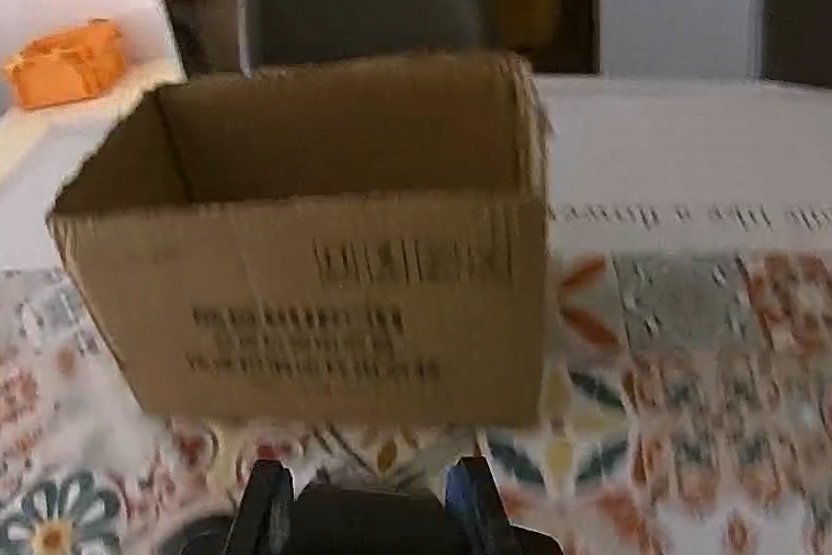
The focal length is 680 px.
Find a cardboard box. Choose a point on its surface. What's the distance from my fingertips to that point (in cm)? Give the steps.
Where the fingertips would meet: pixel (374, 495), depth ≈ 12.9 cm
Cardboard box: pixel (288, 244), depth ≈ 27.9 cm
Ahead = object depth - fingertip depth = 27.9 - 12.9 = 15.0 cm
Right of the fingertips ≈ -3.4 cm
Down from the fingertips ≈ -6.3 cm
Straight-line distance = √(ahead² + right² + down²) = √(15.0² + (-3.4)² + (-6.3)²) = 16.6 cm
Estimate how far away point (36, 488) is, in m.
0.369
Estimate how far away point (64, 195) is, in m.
0.310
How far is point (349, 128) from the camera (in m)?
0.396
